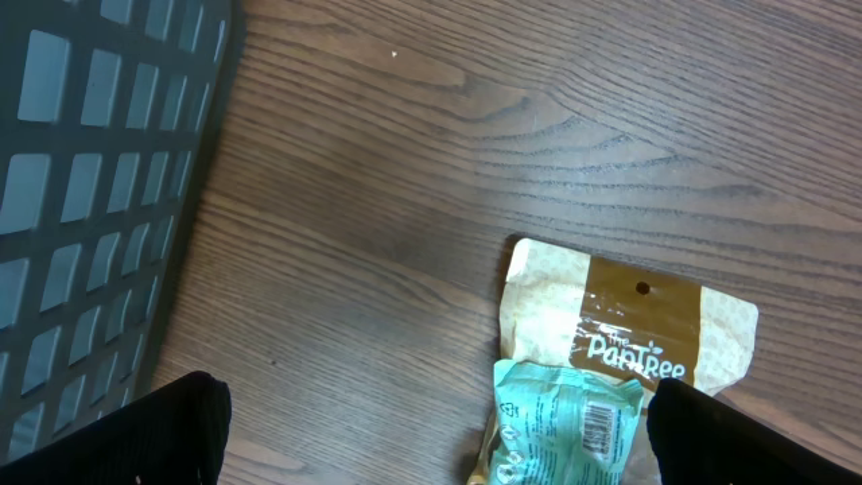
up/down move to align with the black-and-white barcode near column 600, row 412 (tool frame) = down by 4.4in
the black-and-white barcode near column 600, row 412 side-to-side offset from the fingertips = right by 3.5in
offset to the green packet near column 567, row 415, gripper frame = right by 2.9in; down by 4.5in; forward by 3.9in
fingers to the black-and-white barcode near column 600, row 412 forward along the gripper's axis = 3.9in
